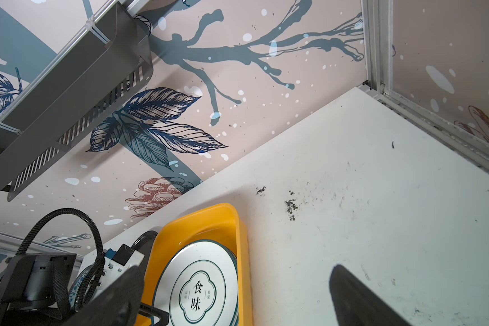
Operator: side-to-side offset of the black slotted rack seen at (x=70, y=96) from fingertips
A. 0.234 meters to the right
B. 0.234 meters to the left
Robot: B
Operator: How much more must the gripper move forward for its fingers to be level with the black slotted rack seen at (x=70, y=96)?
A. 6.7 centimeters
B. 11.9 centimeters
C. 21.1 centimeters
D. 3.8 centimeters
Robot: C
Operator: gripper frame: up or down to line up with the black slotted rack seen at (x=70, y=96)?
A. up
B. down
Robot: A
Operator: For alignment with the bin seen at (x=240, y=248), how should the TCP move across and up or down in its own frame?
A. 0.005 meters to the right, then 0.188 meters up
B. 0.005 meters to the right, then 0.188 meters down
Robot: B
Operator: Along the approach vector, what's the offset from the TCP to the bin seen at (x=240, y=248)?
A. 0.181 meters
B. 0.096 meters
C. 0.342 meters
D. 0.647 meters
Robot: A
